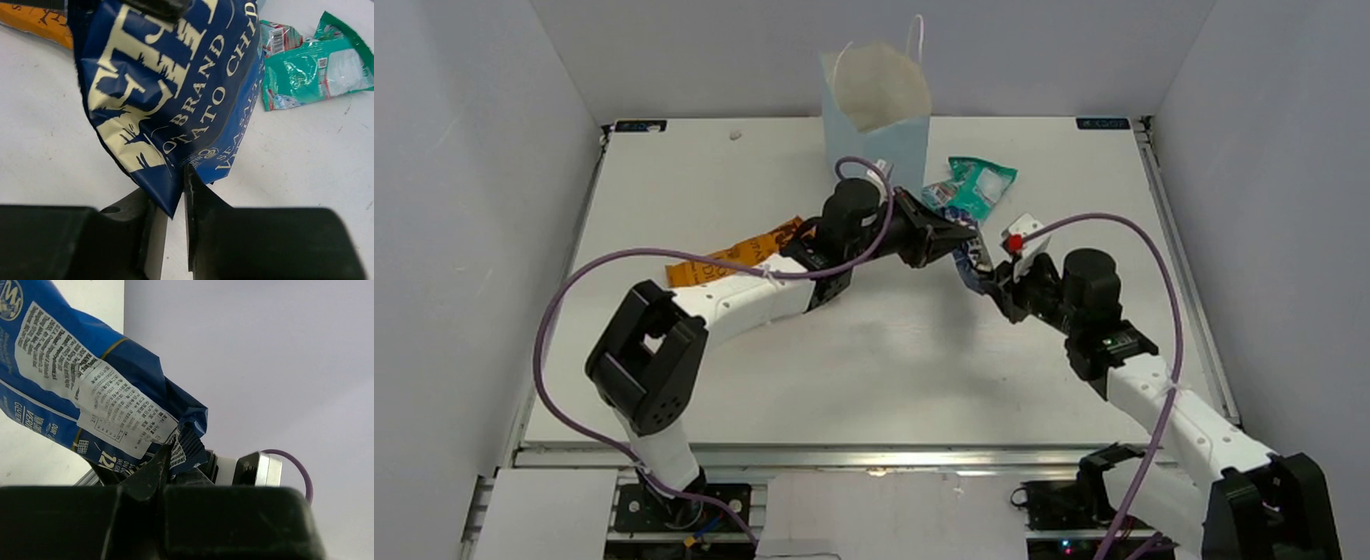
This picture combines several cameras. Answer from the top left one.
Q: Estimate how far the point at (52, 15) lies from the white tabletop near (304, 169) in the physical scene.
A: approx. 0.396m
Q: Okay, the point at (151, 136) versus the point at (31, 130): which one's closer to the camera?
A: the point at (151, 136)
Q: Need depth of the white tabletop near (304, 169) from the camera.
A: approx. 0.294m
Q: The point at (248, 160) is how far from the point at (314, 155)?
A: approx. 0.091m
Q: Say the depth of the point at (52, 15).
A: approx. 0.309m
Q: camera to the point at (15, 41) distance pls
A: approx. 0.335m
Q: How far does the point at (248, 160) lie from the point of view of this shot?
A: approx. 0.294m
